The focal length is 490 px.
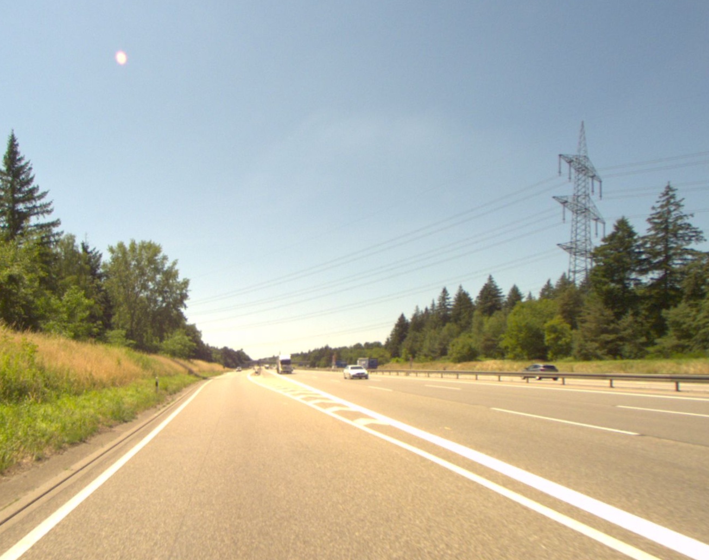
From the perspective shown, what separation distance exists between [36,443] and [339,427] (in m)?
7.13

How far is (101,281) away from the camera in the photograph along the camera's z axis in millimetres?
71020

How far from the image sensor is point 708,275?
264 feet

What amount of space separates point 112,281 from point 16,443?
7183 centimetres

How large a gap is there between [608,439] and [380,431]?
175 inches

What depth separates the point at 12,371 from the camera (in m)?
10.6

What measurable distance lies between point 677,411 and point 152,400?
59.0ft

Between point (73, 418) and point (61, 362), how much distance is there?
4.97 metres

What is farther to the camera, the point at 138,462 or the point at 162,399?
the point at 162,399

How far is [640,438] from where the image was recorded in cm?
1077

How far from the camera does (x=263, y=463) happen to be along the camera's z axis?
7812 millimetres

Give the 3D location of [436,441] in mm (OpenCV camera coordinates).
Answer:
(1562, 3247, 10171)

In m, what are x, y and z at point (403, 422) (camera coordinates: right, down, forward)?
(1.19, 3.79, 13.38)

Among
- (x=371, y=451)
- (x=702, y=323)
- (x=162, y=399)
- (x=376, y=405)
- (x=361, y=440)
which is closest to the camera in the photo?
(x=371, y=451)

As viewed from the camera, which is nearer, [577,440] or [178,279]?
[577,440]

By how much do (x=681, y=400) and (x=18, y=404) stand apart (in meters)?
21.3

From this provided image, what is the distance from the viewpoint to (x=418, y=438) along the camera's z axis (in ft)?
35.9

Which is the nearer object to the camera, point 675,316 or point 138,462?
point 138,462

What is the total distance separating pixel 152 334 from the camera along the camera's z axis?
71198mm

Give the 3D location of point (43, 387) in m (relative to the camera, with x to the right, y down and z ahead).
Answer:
(-8.54, 2.79, 11.81)

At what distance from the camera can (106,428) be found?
11256 millimetres

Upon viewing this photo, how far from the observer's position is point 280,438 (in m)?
10.7

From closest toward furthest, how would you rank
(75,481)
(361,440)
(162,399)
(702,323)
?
1. (75,481)
2. (361,440)
3. (162,399)
4. (702,323)
